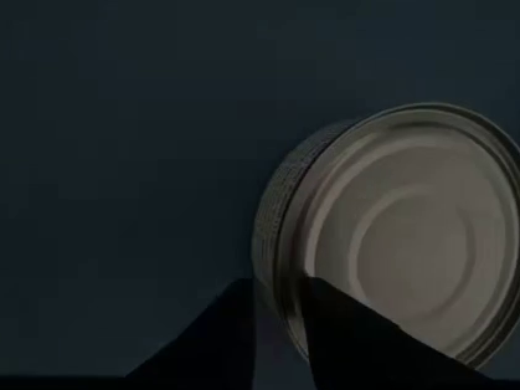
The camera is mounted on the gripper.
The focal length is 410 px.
Operator: If one sentence says the silver-lidded can located at (401, 211) is not left of centre and another says the silver-lidded can located at (401, 211) is not right of centre, which sentence is wrong, the second or the first?
Robot: the second
Operator: Would the silver-lidded can located at (401, 211) be on the left or right hand side of a person looking over the camera's shoulder?
Robot: right
